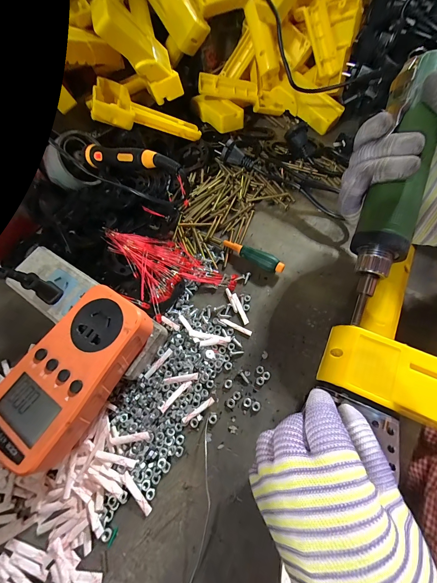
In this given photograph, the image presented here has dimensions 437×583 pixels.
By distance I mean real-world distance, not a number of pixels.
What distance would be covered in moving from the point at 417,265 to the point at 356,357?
0.551ft

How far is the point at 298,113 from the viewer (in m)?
0.39

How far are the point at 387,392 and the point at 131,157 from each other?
294 mm

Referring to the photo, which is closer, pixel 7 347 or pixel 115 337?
pixel 115 337

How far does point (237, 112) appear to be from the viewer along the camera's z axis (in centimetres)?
36.6

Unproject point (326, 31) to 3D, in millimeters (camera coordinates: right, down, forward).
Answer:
(159, -382, 346)

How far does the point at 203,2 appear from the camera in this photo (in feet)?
1.04

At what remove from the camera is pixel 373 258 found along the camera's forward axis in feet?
0.66

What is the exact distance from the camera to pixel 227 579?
19.1cm

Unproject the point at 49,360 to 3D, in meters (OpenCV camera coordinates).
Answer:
(-0.126, 0.050, 0.196)

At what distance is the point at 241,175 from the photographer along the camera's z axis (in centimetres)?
35.1

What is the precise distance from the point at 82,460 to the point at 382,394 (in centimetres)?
23.5

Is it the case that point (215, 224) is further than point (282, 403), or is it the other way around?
point (215, 224)

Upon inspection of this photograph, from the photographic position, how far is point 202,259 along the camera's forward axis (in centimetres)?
30.0

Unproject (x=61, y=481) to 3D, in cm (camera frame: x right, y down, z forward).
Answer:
(-12.2, 14.6, 21.3)

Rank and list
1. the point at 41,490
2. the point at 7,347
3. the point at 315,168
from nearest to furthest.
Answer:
the point at 41,490
the point at 7,347
the point at 315,168

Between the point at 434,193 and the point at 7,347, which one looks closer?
the point at 434,193

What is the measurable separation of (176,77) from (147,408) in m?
0.40

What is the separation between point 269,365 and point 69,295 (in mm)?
208

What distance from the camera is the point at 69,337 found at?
0.665 feet

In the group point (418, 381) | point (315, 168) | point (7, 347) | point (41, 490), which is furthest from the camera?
point (315, 168)

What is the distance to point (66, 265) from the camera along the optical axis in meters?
0.27

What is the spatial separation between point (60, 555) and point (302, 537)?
6.67 inches
